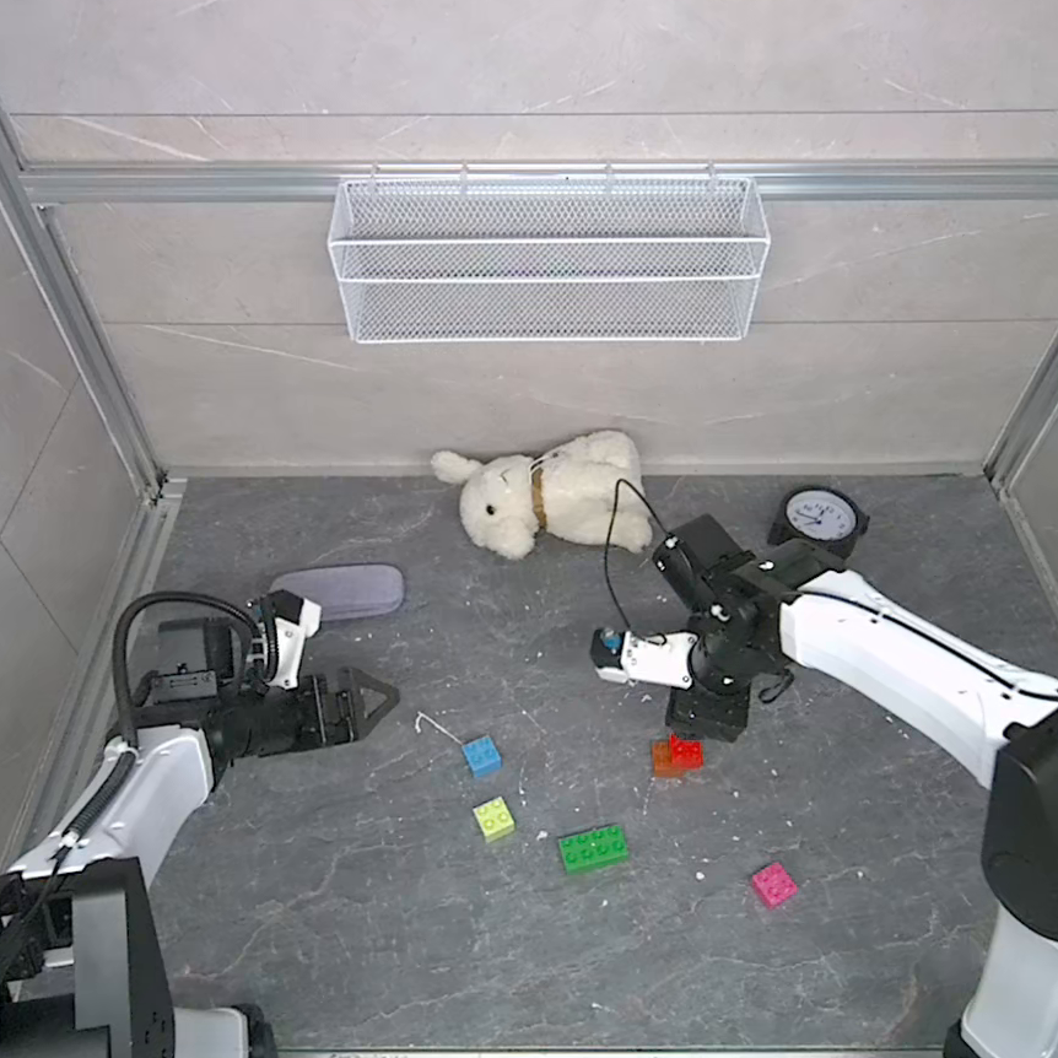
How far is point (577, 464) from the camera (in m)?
1.099
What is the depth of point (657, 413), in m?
1.194
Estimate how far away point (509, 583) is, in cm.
111.4
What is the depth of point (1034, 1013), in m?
0.587
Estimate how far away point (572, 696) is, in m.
1.009
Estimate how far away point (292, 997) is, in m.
0.813
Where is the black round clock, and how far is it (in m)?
(820, 527), 1.134 m
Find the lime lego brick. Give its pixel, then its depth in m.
(495, 818), 0.901 m
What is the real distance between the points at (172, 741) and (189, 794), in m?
0.038
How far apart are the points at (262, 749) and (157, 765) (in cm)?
19.1
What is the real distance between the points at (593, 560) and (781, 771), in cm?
34.8
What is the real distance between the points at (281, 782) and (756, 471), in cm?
74.0
